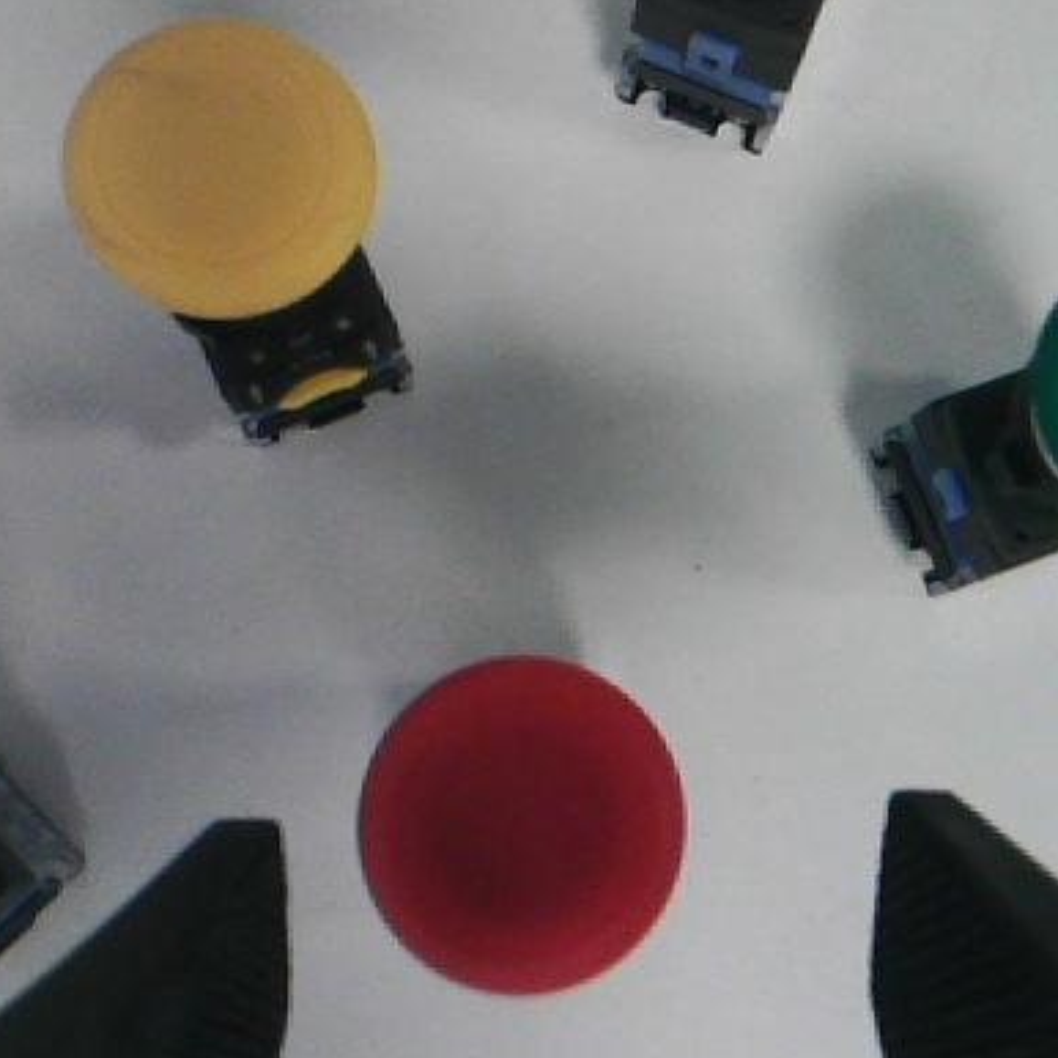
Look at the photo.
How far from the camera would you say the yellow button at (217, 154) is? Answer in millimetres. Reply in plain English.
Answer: From the viewpoint of this photo, the yellow button at (217, 154) is 173 millimetres away.
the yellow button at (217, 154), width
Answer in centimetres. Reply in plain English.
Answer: A grasp on the yellow button at (217, 154) requires a jaw opening of about 3.9 centimetres.
